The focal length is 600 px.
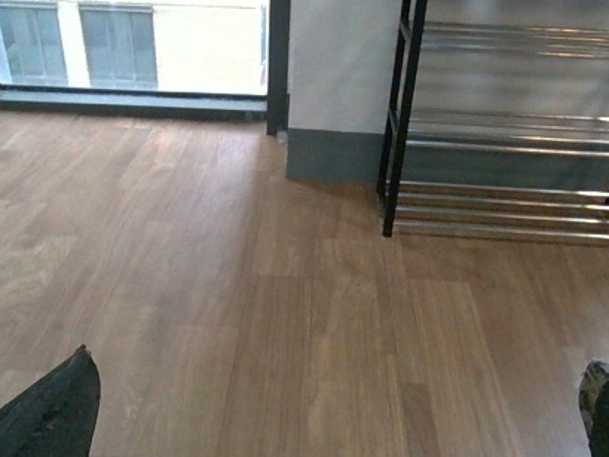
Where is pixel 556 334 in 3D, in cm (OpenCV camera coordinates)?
(36.8, 15.6, 87.4)

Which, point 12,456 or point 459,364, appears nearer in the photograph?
point 12,456

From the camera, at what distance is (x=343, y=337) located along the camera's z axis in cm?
85.4

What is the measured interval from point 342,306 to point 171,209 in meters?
0.45

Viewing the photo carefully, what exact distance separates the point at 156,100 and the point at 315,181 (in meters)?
0.65

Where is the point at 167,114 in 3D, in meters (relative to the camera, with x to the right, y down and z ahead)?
(-0.386, -0.318, 1.659)

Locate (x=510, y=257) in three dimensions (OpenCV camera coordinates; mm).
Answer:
(361, 51, 1053)

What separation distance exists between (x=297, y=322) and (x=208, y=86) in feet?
3.60

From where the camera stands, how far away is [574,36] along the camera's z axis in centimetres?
113.6

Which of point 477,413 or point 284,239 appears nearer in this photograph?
point 477,413

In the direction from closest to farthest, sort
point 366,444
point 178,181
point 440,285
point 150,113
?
point 366,444, point 440,285, point 178,181, point 150,113

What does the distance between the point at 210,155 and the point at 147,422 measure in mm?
828

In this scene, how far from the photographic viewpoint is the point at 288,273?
0.99 m

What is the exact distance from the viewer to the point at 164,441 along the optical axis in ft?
2.25

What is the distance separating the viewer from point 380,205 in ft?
3.97

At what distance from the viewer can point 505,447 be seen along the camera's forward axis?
2.278 ft

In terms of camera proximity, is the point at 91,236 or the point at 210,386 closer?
the point at 210,386

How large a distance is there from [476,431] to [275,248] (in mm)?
482

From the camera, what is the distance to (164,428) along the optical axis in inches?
27.61

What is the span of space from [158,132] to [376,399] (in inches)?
40.82

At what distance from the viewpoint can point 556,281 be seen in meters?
0.99

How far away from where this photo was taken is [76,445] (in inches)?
3.43

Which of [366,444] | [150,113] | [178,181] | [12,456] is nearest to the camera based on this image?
[12,456]
